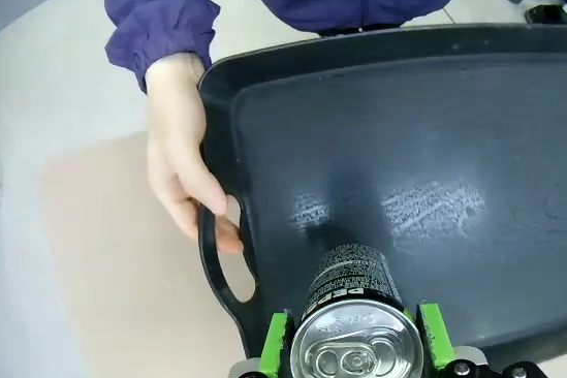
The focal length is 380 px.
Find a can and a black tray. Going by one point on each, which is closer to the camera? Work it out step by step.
Can: pixel (355, 348), depth ≈ 12.6 cm
Black tray: pixel (454, 149), depth ≈ 27.7 cm
Depths: 12.6 < 27.7
Answer: can
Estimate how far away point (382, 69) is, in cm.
26.9
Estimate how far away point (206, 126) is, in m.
0.24
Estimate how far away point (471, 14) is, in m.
1.26
